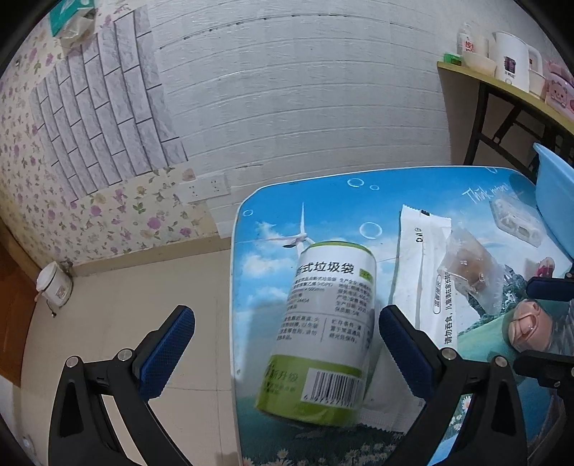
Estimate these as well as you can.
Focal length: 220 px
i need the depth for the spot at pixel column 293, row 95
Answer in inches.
It's roughly 21.3 in from the lens.

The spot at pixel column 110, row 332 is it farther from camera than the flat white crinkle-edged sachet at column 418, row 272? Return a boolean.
true

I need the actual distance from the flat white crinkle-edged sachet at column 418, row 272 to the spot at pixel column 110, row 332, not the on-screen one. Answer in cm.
Best guess: 115.3 cm.

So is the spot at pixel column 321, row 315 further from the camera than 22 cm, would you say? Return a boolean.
false

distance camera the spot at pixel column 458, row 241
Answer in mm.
Maybe 149 mm.

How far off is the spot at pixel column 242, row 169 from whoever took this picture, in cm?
Roughly 70.3 cm from the viewpoint.

